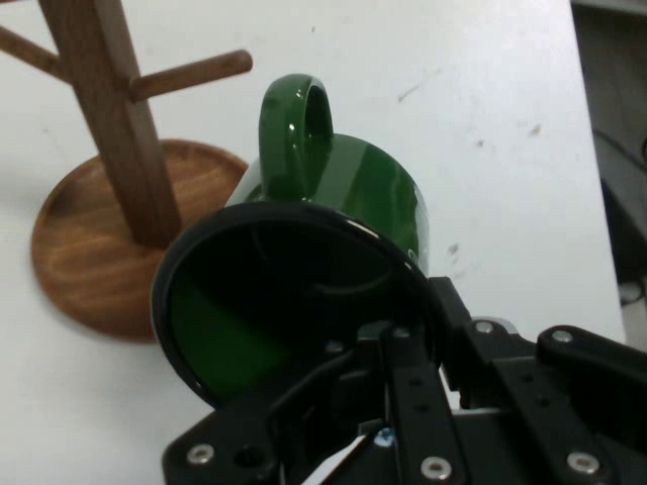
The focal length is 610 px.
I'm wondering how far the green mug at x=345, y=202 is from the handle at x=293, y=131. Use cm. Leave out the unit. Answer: 2.4
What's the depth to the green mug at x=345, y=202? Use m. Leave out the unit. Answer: 0.168
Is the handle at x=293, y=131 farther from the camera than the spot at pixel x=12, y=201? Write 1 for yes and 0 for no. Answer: 0
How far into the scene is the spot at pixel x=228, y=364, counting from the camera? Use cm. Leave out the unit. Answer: 20.8
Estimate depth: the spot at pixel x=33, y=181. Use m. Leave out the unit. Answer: 0.422
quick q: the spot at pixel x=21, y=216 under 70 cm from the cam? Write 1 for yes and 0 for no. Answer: 1
